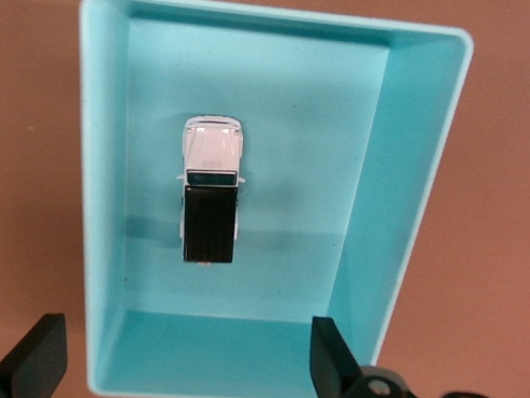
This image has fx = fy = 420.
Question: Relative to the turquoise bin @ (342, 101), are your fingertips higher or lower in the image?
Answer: In the image, the fingertips appear lower than the turquoise bin @ (342, 101).

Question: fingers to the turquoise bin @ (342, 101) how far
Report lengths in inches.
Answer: It's 10.5 inches.

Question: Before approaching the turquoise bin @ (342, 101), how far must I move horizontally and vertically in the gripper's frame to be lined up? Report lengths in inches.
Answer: The gripper should go 4.8 inches right and 4.0 inches up.

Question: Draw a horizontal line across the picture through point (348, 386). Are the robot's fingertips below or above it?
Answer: The robot's fingertips appear above point (348, 386) in the picture.

